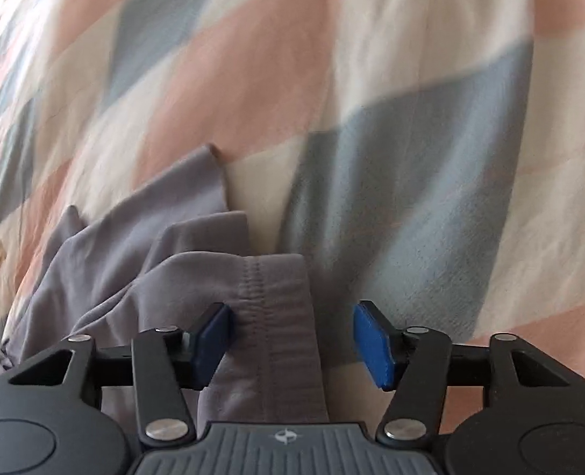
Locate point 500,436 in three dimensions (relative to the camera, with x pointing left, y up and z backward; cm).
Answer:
(-3.4, -3.3, -5.3)

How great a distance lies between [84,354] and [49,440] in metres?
0.033

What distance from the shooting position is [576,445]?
46 mm

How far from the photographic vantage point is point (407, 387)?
0.233 ft

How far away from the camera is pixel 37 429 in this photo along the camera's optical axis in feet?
0.168

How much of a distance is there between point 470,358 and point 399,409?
0.033m

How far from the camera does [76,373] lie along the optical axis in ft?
0.236

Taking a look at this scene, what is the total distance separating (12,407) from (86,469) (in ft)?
0.076

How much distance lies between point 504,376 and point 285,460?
49mm

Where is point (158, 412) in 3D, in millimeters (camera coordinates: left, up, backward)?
(23, -31, -62)

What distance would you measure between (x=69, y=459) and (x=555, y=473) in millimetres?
72

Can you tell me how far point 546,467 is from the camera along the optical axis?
44mm

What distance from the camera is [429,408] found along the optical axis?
6.4 cm

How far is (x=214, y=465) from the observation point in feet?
0.167

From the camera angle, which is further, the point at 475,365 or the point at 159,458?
the point at 475,365

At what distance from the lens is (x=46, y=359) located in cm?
7.9

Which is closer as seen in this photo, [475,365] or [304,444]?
[304,444]

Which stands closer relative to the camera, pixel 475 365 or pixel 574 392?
pixel 574 392

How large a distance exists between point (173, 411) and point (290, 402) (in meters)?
0.074

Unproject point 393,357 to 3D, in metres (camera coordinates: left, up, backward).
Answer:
(-0.025, -0.029, -0.092)

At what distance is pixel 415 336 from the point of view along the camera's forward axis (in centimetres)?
9.5
